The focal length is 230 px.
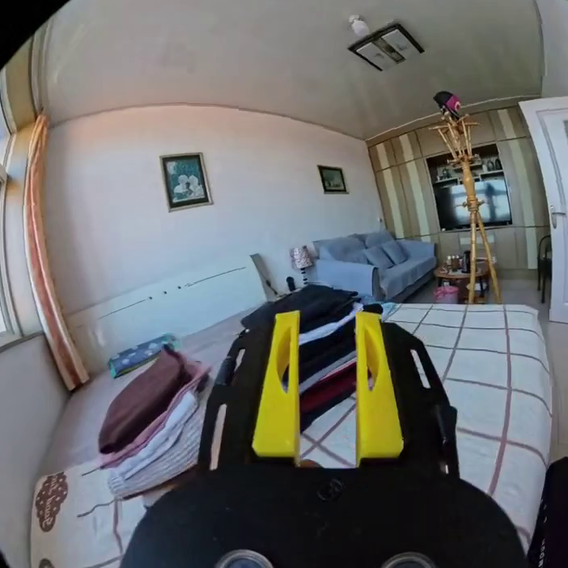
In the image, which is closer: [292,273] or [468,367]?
[468,367]

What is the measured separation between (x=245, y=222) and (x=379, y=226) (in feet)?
8.91

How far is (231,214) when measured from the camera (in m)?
2.60

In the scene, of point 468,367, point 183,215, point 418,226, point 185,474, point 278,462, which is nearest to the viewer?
point 278,462

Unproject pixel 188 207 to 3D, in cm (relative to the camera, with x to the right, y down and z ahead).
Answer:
(-104.2, -84.1, 234.0)

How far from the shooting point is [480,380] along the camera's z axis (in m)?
0.48

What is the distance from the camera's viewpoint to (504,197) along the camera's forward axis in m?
2.46

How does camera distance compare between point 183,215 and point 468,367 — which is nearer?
point 468,367

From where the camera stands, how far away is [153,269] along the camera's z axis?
2.12m

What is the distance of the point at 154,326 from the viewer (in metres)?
2.07

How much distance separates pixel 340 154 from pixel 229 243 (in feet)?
8.61

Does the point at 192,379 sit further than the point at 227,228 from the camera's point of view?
No

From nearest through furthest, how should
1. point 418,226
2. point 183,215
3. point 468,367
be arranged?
1. point 468,367
2. point 183,215
3. point 418,226

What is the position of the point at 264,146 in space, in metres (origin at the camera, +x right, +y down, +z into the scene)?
(-0.321, -1.867, 2.843)

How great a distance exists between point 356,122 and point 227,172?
249.4 centimetres

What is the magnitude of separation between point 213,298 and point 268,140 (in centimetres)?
224.8

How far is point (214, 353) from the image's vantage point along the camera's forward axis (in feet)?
4.79

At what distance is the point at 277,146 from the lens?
295.2cm

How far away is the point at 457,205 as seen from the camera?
313.5 centimetres

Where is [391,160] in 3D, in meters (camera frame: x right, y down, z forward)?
(1.968, -2.486, 3.798)

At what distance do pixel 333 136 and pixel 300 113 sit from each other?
33.72 inches

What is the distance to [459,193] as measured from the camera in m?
3.07

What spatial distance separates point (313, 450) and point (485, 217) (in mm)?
4349
